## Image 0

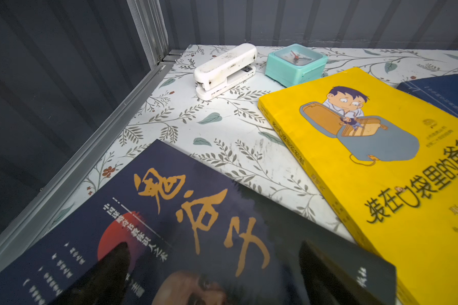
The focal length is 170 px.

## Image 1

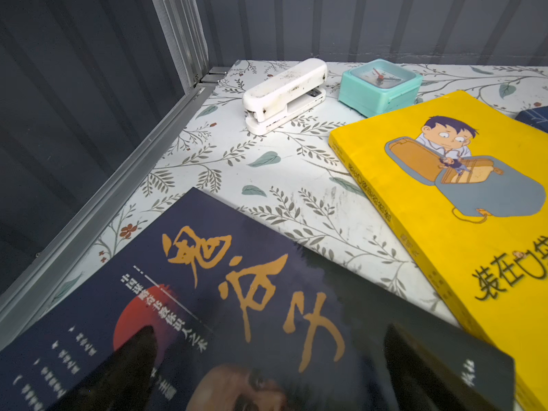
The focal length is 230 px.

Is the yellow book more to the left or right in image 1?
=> right
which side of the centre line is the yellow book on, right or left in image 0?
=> right
